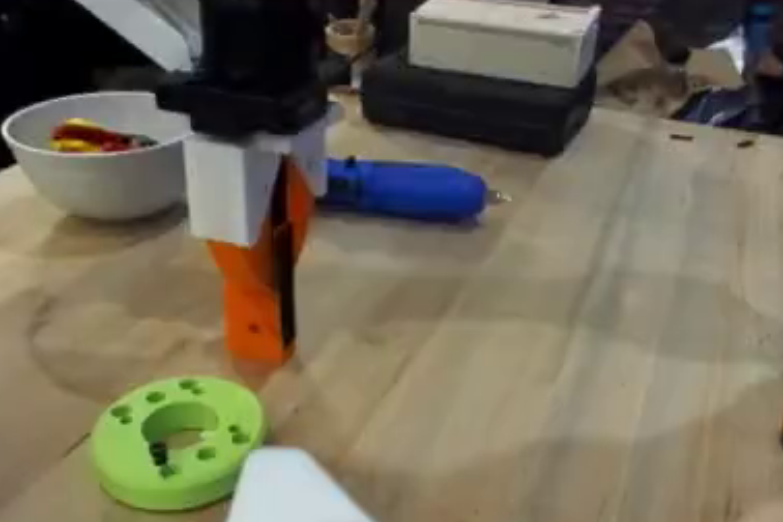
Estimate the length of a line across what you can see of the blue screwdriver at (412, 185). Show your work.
Real span ≈ 4.4 cm
Endpoints: (410, 217), (414, 163)
Apparent span = √((414 - 410)² + (217 - 163)²) = 54 px
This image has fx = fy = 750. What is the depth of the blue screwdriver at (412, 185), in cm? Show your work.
Distance = focal length · real span / apparent span = 750 · 4.4 / 54 = 61.1 cm
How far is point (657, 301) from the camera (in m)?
0.563
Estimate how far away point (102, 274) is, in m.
0.553
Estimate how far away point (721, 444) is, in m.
0.435
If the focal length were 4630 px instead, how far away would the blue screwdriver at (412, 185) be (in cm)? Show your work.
Distance = focal length · real span / apparent span = 4630 · 4.4 / 54 = 377.3 cm
